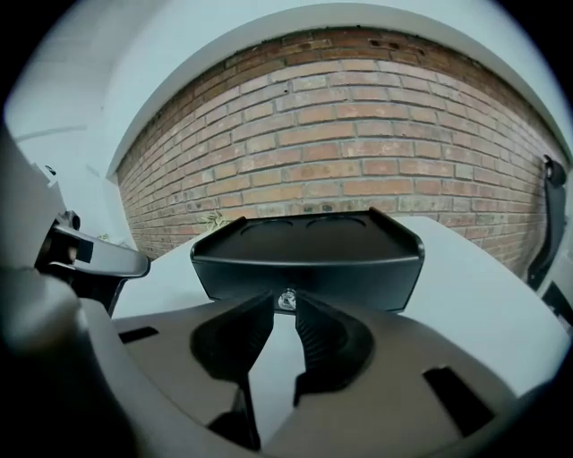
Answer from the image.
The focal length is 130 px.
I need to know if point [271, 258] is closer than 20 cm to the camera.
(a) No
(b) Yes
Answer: b
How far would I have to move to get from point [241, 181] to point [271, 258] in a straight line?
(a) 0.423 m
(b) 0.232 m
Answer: a
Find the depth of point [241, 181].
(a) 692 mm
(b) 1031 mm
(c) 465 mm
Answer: c
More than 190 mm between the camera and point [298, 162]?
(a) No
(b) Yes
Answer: b
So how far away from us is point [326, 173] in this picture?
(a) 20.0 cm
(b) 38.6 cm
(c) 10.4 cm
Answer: b
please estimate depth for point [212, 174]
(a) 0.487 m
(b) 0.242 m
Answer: a
